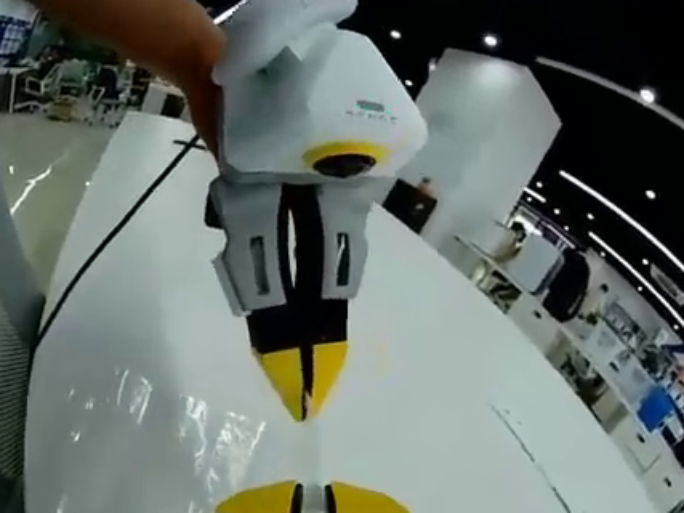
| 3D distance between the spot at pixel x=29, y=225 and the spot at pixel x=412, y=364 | 235 centimetres |
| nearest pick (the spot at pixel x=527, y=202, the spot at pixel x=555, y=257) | the spot at pixel x=555, y=257 |
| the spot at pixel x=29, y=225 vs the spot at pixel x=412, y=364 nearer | the spot at pixel x=412, y=364 |
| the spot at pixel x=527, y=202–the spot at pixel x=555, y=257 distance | 406 centimetres |
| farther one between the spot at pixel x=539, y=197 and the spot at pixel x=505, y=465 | the spot at pixel x=539, y=197 |
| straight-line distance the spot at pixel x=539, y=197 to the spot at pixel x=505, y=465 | 622 centimetres |
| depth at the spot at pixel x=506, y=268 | 230 centimetres |
